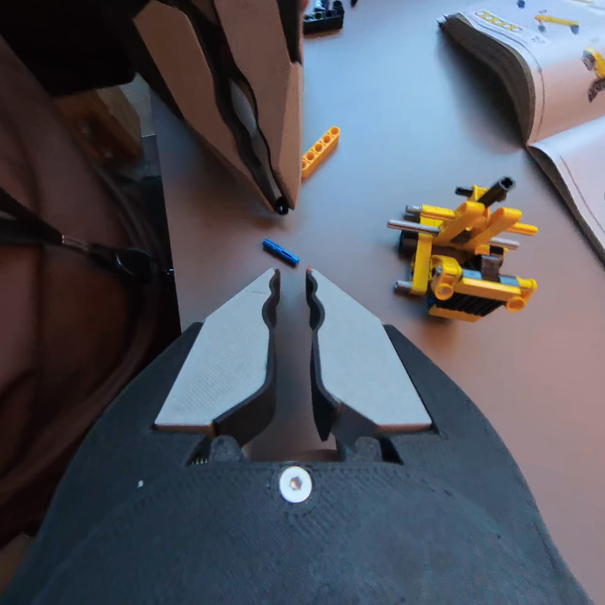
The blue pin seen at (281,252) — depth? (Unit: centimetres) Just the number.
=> 16
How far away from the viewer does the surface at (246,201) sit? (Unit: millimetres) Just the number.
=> 171
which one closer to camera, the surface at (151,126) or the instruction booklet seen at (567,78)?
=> instruction booklet seen at (567,78)
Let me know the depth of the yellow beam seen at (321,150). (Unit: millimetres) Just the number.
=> 170
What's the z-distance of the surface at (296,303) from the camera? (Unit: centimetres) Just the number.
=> 16
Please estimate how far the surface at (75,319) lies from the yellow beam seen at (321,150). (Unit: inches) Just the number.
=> 8
